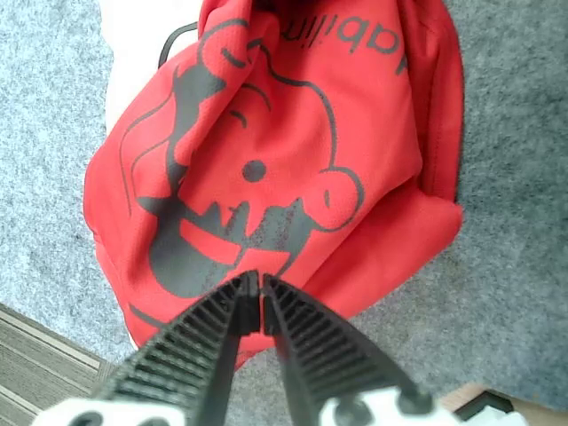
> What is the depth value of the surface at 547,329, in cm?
20.6 centimeters
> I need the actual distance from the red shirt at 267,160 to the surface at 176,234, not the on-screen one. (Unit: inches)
2.0 inches
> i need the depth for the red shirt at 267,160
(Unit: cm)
16.4 centimeters
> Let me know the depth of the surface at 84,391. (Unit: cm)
112.8 centimeters
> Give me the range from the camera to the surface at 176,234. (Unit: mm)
174 millimeters
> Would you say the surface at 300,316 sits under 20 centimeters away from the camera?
Yes
